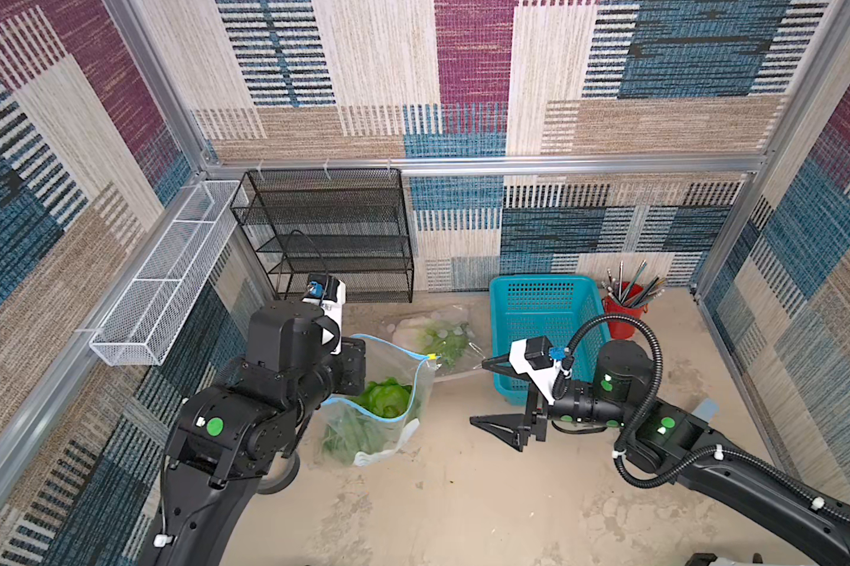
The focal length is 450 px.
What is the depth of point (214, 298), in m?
1.008
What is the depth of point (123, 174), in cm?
74.3
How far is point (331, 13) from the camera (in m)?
0.745
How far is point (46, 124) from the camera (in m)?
0.606
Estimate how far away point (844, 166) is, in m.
0.778
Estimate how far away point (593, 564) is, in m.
0.807
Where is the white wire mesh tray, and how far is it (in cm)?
(184, 257), 82.9 cm
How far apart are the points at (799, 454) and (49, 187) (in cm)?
135.4
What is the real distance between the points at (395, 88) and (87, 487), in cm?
83.2
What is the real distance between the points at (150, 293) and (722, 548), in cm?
111.5
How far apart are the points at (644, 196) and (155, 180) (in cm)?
101.7
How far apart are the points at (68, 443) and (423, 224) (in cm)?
78.0
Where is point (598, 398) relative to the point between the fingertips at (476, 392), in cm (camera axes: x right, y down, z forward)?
14.9, -0.1, -7.2
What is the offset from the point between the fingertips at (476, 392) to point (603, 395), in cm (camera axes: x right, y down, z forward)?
15.2, -0.7, -8.5
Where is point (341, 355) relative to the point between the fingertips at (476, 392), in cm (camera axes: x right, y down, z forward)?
-16.5, -5.5, -8.5
